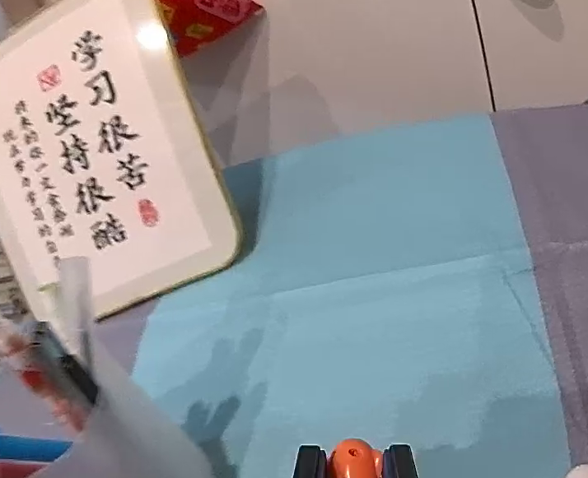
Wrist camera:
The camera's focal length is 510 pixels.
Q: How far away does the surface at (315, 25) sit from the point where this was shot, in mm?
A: around 555 mm
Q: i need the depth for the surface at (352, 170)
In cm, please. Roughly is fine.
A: around 40 cm
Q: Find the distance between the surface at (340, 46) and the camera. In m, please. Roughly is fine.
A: around 0.56 m
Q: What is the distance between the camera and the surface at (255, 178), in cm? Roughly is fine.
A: around 45 cm
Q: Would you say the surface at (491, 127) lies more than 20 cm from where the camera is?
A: yep
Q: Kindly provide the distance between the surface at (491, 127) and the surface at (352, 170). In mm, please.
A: around 117 mm
